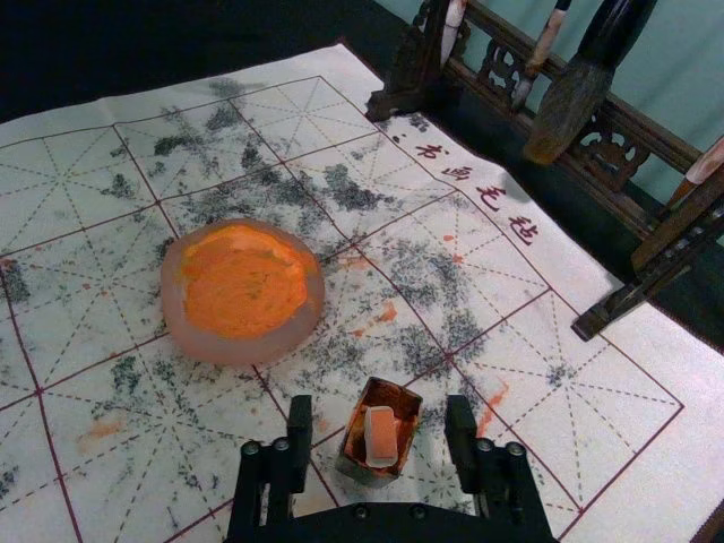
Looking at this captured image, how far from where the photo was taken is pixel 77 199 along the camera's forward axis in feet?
0.992

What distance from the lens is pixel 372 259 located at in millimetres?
299

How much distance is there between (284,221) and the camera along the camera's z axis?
1.032 feet

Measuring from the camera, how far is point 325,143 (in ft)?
1.226

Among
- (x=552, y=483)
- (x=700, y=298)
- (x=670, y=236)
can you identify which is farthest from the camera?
(x=700, y=298)

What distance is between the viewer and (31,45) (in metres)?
0.402

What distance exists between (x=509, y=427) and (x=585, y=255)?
153 mm

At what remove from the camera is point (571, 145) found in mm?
295

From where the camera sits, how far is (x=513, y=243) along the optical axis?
319 millimetres

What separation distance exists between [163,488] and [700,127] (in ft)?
1.414

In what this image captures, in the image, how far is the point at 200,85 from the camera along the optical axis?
40.3cm

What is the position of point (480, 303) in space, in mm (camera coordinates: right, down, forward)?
(78, 21, 287)

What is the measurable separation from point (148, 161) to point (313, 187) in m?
0.125

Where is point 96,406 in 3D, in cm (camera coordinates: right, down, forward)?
(-13.2, 6.8, 22.3)

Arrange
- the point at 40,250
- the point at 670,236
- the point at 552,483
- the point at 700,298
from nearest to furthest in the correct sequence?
the point at 552,483 < the point at 670,236 < the point at 40,250 < the point at 700,298

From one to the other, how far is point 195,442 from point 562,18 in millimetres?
313

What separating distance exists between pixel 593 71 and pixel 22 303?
34.7 centimetres

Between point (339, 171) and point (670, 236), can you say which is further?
point (339, 171)

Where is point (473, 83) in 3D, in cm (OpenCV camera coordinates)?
(9.0, -14.8, 34.7)

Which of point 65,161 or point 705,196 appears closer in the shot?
point 705,196

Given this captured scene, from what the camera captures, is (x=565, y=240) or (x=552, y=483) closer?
(x=552, y=483)

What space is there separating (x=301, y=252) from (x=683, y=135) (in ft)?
1.035

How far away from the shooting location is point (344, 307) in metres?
0.274
